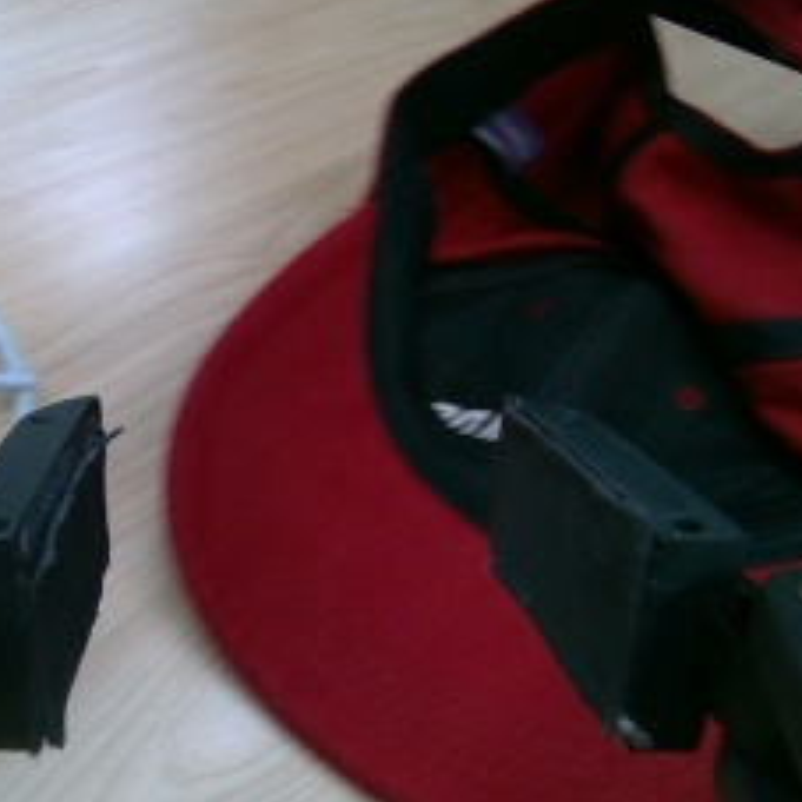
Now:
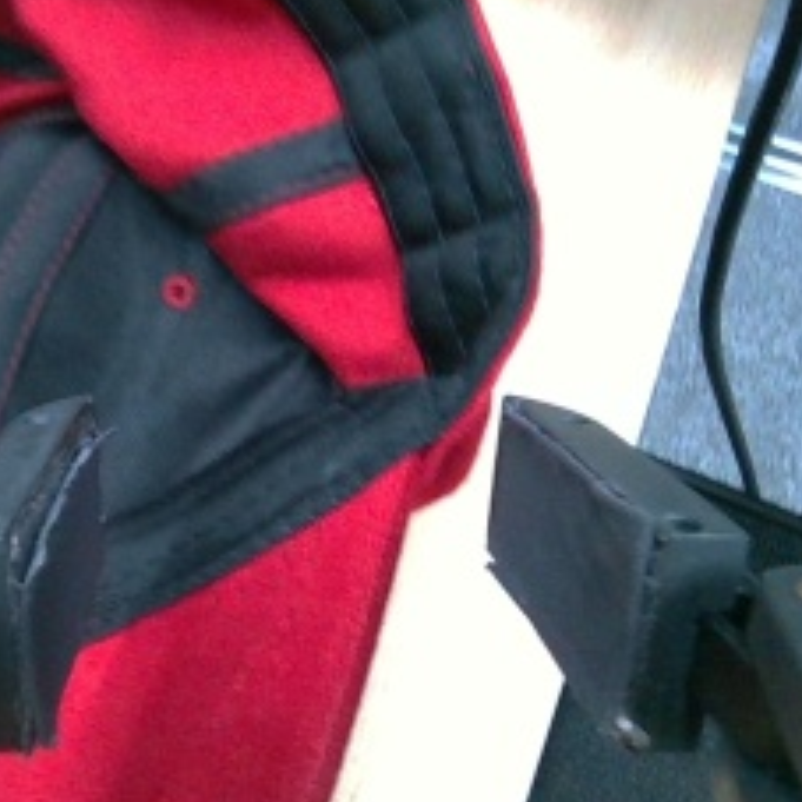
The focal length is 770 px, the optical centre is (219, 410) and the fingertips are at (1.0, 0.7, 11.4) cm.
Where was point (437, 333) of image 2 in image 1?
out of view
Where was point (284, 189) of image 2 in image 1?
out of view
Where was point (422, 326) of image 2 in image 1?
out of view
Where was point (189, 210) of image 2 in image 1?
[720, 346]
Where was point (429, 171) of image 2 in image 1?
out of view
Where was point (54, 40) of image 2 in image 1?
[651, 213]
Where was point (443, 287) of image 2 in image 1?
out of view
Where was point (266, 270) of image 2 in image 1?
[775, 400]
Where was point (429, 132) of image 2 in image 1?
out of view
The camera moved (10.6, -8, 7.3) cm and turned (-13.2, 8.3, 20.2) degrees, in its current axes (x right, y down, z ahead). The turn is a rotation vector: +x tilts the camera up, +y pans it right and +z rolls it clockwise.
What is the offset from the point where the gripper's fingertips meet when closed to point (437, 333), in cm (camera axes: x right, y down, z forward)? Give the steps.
Same point in image 1: out of view, so can't triangulate
Depth by eye: about 16.4 cm
Right of the camera = (x - centre x) * depth / focal length = (437 - 219) * 16.4 / 770 = 4.6 cm
Down from the camera = (y - centre y) * depth / focal length = (333 - 410) * 16.4 / 770 = -1.6 cm
From the fingertips = (right, down, depth) - fingertips = (4.6, -1.6, 16.4) - (1.0, 0.7, 11.4) = (3.6, -2.3, 5.0) cm
Between the fingers? no
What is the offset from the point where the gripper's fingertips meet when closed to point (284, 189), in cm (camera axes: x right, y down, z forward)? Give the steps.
Same point in image 1: out of view, so can't triangulate
Depth by eye: about 16.5 cm
Right of the camera = (x - centre x) * depth / focal length = (284 - 219) * 16.5 / 770 = 1.4 cm
Down from the camera = (y - centre y) * depth / focal length = (189 - 410) * 16.5 / 770 = -4.7 cm
From the fingertips = (right, down, depth) - fingertips = (1.4, -4.7, 16.5) - (1.0, 0.7, 11.4) = (0.4, -5.4, 5.1) cm
Between the fingers? no
